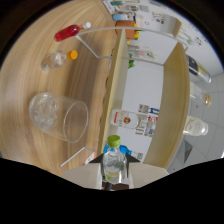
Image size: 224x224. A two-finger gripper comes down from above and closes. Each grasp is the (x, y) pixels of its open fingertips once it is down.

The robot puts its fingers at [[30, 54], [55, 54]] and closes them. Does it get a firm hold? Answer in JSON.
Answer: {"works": false, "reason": "misses"}

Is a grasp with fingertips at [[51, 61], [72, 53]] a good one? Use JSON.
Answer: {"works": true}

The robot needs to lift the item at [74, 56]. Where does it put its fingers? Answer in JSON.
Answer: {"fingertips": [[52, 53], [72, 60]]}

